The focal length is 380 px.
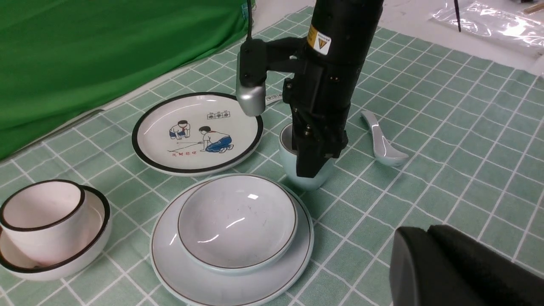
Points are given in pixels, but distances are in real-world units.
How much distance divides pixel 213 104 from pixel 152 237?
26.6 cm

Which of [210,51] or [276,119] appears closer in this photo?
[276,119]

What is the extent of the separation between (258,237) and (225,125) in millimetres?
220

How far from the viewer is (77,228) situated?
38.1 cm

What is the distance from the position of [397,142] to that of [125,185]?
1.273 feet

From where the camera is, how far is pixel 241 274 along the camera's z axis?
0.40 metres

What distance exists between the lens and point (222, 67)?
0.73 metres

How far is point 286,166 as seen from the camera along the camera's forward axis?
1.556ft

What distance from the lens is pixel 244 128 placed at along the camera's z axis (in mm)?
579

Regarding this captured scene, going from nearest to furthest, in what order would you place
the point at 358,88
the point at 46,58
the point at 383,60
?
the point at 46,58 < the point at 358,88 < the point at 383,60

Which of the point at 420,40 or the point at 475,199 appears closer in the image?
the point at 475,199

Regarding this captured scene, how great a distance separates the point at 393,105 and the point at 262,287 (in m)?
0.39

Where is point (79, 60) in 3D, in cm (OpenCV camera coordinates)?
(-29.7, -14.8, 59.0)

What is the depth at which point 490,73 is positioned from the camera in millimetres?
705

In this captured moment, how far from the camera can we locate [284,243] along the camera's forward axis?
0.41 m

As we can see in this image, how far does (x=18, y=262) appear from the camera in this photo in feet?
1.22

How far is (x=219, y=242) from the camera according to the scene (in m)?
0.43

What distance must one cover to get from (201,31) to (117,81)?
197 millimetres

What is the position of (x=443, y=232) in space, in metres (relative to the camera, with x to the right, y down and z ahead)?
(0.047, 0.021, 0.107)

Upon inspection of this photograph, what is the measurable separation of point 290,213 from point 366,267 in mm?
100

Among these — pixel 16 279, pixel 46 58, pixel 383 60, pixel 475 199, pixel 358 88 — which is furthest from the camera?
pixel 383 60

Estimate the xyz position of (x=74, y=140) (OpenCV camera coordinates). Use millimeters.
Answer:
(-296, -25, 575)

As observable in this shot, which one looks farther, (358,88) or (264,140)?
(358,88)
